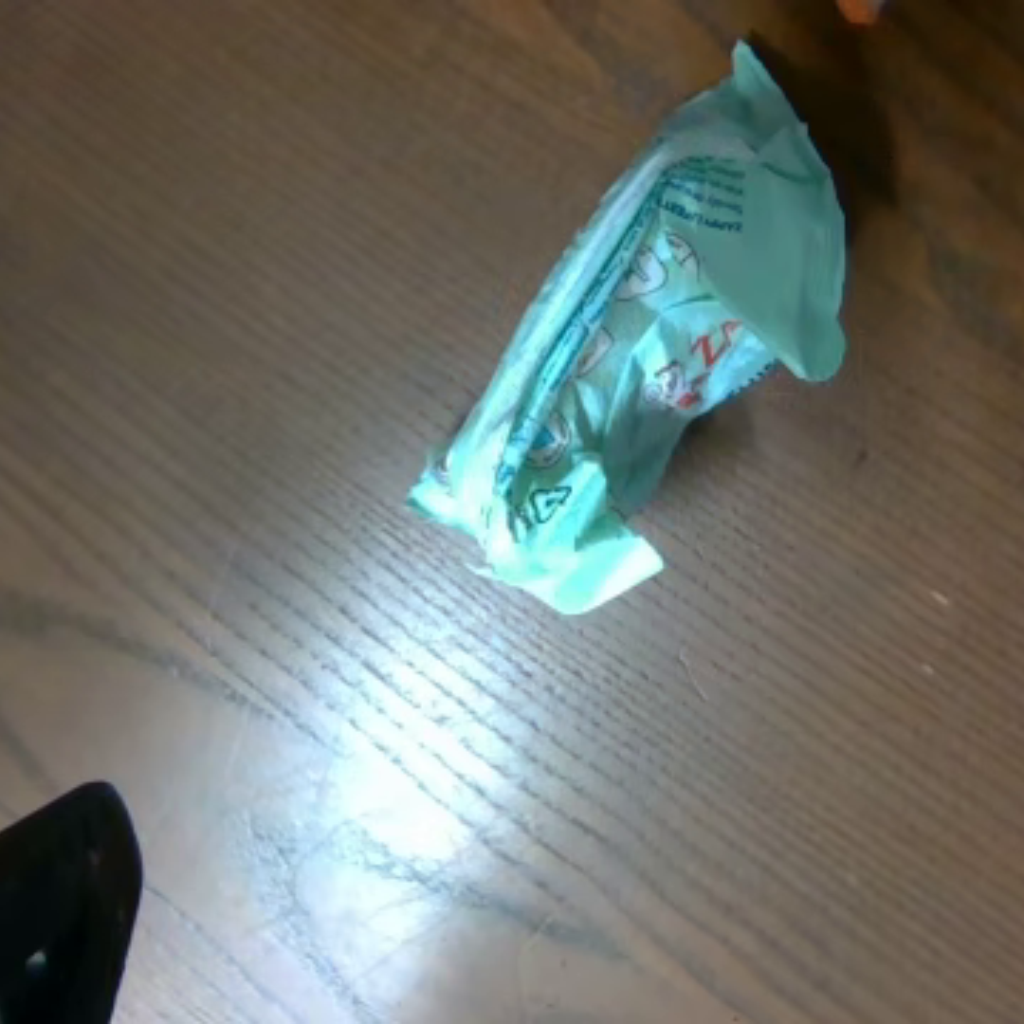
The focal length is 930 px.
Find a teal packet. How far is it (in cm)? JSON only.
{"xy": [516, 479], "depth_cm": 17.4}
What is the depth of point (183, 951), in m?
0.277
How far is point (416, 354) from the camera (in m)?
0.225
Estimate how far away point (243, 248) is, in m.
0.227
